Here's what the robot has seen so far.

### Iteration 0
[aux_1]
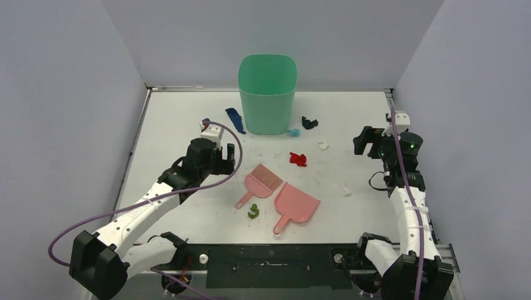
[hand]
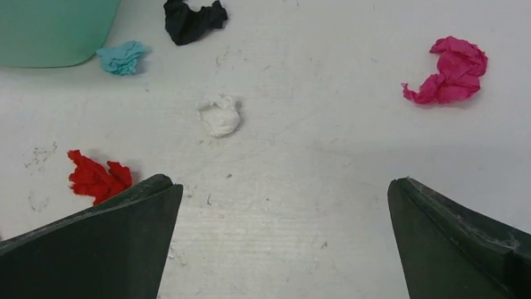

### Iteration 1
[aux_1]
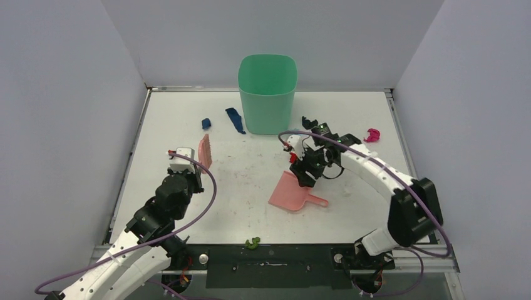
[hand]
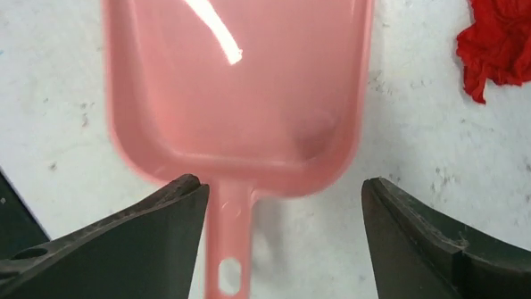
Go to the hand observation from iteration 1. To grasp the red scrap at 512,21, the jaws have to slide right.
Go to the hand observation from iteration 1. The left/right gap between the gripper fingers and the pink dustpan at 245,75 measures 2.3 centimeters to the left.
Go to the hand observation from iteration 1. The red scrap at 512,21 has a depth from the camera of 19.4 centimeters.
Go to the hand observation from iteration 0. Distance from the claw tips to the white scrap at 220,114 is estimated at 23.3 centimeters.
